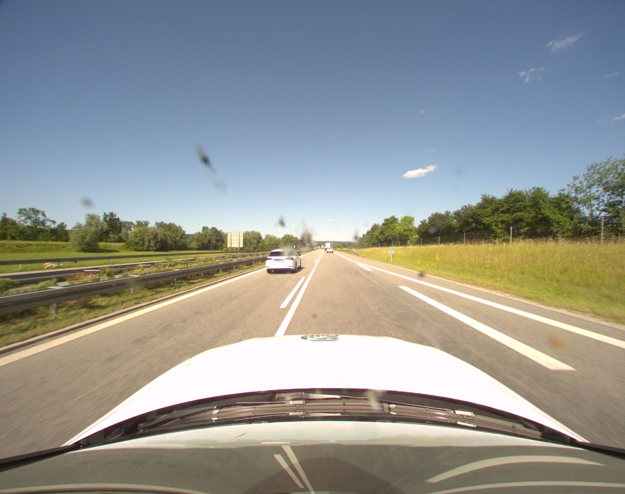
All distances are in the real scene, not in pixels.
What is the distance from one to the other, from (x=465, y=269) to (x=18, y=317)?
1863cm

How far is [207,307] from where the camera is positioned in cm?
615

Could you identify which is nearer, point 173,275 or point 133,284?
point 133,284

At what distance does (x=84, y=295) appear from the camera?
17.5ft

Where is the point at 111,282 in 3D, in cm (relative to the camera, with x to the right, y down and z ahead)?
(-520, 91, 591)

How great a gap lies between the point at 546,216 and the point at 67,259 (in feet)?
187

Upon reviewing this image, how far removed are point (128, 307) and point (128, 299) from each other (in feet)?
1.86

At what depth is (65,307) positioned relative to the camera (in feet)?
17.5

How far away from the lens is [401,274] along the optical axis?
494 inches

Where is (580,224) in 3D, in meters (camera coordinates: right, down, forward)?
(36.69, -2.85, 32.48)

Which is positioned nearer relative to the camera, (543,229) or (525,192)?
(543,229)

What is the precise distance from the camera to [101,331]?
448 cm

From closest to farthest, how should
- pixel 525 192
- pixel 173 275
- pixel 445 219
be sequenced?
pixel 173 275
pixel 525 192
pixel 445 219

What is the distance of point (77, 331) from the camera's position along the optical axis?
4531mm

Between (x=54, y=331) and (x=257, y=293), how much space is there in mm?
4546

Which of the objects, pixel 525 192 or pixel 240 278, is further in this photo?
pixel 525 192

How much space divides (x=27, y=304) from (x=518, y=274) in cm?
1655

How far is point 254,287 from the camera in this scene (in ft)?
30.3

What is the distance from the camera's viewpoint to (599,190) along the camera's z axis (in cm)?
3310

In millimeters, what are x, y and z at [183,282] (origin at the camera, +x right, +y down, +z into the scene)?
(-5540, 1513, 9717)

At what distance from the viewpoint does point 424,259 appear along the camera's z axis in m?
22.9

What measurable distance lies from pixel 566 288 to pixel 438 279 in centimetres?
408

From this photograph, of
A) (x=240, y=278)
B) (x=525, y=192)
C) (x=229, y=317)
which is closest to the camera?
(x=229, y=317)
